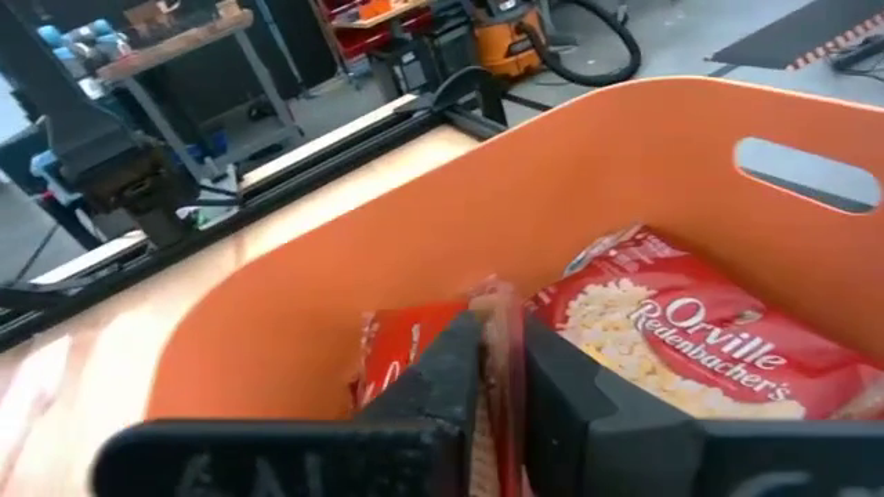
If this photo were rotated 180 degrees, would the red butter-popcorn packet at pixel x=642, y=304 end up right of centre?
No
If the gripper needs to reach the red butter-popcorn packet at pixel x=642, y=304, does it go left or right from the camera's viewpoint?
Right
